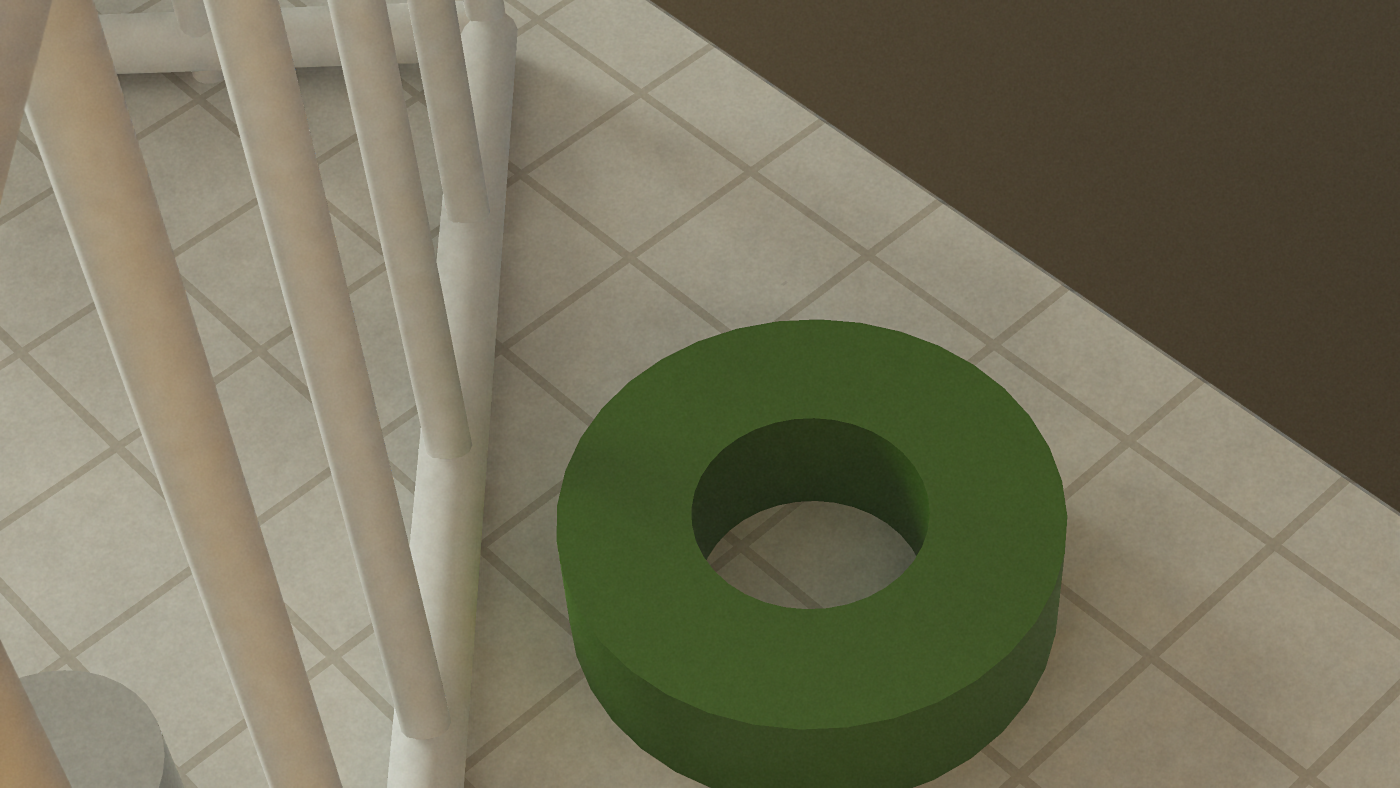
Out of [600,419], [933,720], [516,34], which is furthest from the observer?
[516,34]

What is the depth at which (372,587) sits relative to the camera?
0.948ft

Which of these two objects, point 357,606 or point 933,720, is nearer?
point 933,720

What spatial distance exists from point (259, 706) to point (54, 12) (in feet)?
0.274

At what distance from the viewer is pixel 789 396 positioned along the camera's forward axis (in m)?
0.339

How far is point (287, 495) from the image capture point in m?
0.356

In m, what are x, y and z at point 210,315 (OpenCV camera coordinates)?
(-0.077, -0.012, 0.380)

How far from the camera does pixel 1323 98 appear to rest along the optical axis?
28.04 inches

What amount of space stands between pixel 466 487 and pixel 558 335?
0.132 ft

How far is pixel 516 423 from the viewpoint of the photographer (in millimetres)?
363

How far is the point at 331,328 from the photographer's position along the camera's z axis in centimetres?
25.3

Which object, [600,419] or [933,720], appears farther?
[600,419]

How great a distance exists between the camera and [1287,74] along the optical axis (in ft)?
2.356

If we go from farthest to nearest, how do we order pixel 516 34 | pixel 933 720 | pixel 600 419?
pixel 516 34 > pixel 600 419 > pixel 933 720

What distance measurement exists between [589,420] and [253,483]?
50 millimetres

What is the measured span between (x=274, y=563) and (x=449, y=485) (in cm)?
2.9

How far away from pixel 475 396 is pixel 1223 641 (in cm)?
11.1

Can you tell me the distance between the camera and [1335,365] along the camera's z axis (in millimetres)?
779

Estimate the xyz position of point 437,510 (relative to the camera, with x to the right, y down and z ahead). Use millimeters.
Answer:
(-37, 16, 338)

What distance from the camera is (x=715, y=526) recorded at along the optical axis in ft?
1.127

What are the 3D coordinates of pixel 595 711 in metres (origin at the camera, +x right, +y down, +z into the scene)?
(-0.014, 0.043, 0.330)

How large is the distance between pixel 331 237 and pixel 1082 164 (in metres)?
0.601
